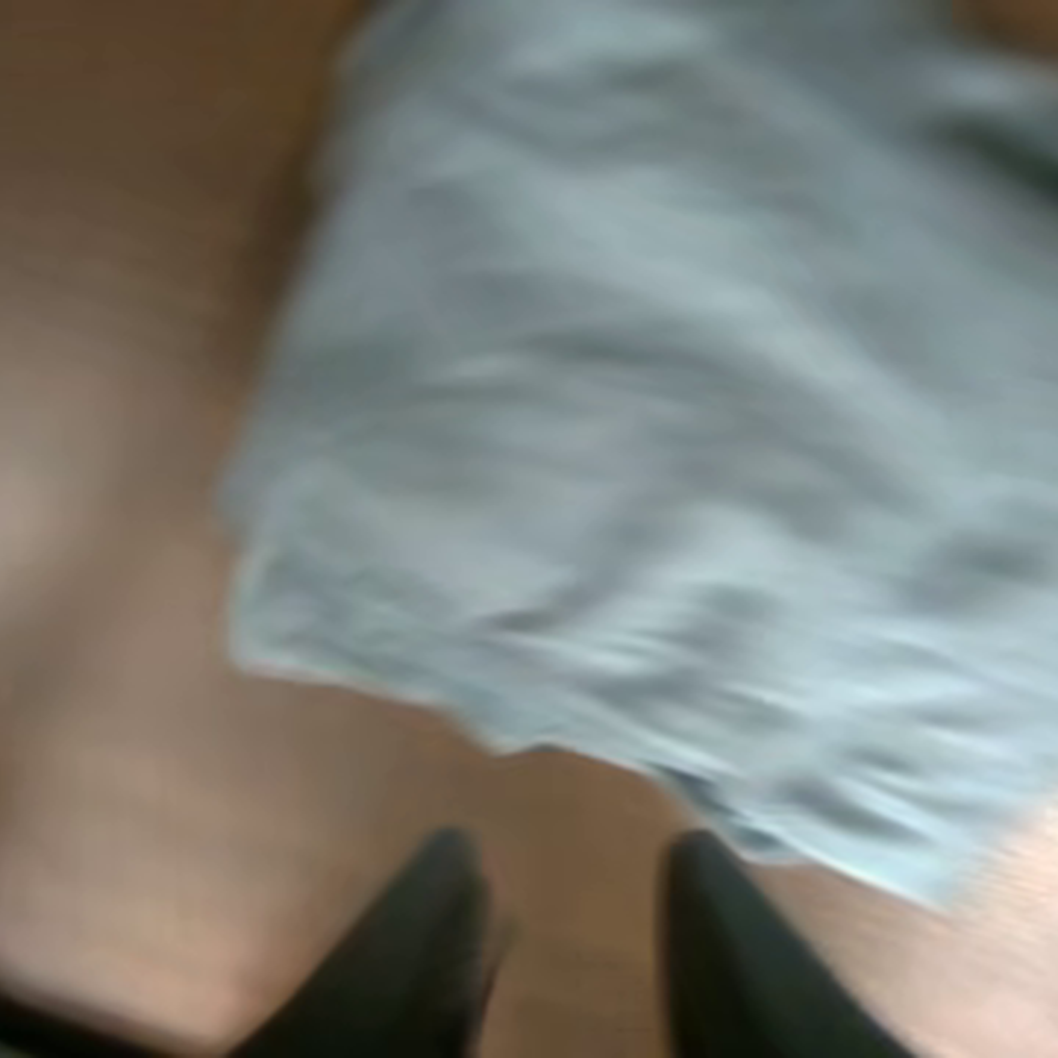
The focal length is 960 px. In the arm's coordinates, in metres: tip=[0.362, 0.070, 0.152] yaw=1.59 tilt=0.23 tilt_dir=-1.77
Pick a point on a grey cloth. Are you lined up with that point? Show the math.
Grey cloth: at (815, 421)
Going straight down, the gripper lands at: (716, 433)
Offset right in the image ≈ 0.024 m
Offset up in the image ≈ 0.006 m
Image right, in the arm's axes = (cos(yaw), sin(yaw)) = (cos(1.59), sin(1.59)) = (-0.019, 1.000)
Image up, in the arm's axes = (-sin(yaw), cos(yaw)) = (-1.000, -0.019)
Move = offset right × image right + offset up × image up = 0.024 × (-0.019, 1.000) + 0.006 × (-1.000, -0.019) = (-0.006, 0.024) m
New position = tip + move = (0.362, 0.070) + (-0.006, 0.024) = (0.356, 0.094) m
Length of the move = √((-0.006)² + 0.024²) = 0.025 m
Lined up (within 0.02 m)? 0.025 ≥ 0.02, so no
